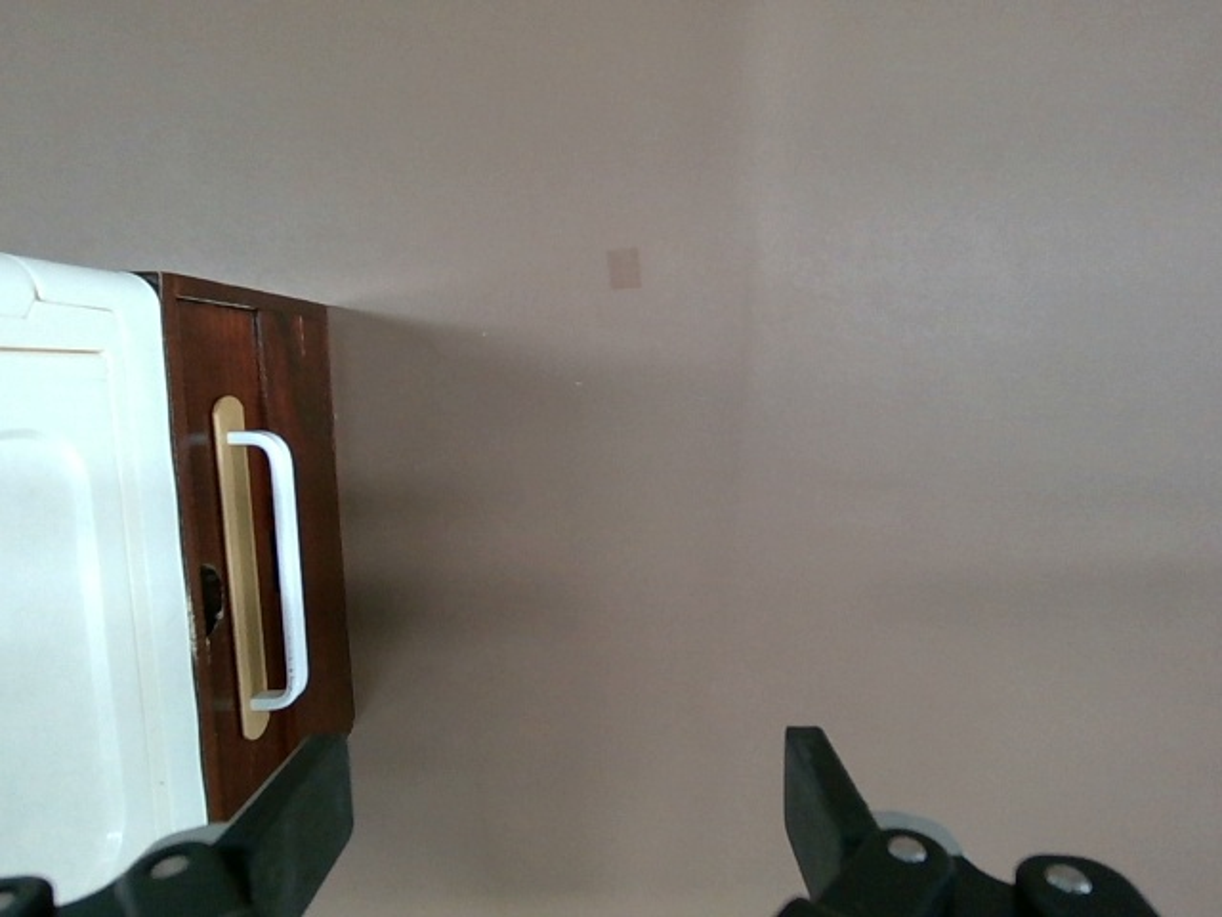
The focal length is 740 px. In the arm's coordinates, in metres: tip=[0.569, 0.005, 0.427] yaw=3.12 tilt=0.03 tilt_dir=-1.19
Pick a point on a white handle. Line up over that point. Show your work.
White handle: pixel (264, 440)
Where the gripper would land: (604, 458)
Offset right in the picture ≈ -0.193 m
Offset up in the picture ≈ 0.033 m
Picture right, in the arm's axes = (cos(yaw), sin(yaw)) = (cos(3.12), sin(3.12)) = (-1.000, 0.022)
Picture up, in the arm's axes = (-sin(yaw), cos(yaw)) = (-0.022, -1.000)
Move = offset right · picture right + offset up · picture up = -0.193 · (-1.000, 0.022) + 0.033 · (-0.022, -1.000) = (0.192, -0.037) m
New position = tip + move = (0.569, 0.005) + (0.192, -0.037) = (0.761, -0.032) m
Length of the move = √(0.192² + (-0.037)²) = 0.196 m
Lined up before moving (within 0.02 m)? 0.196 ≥ 0.02, so no
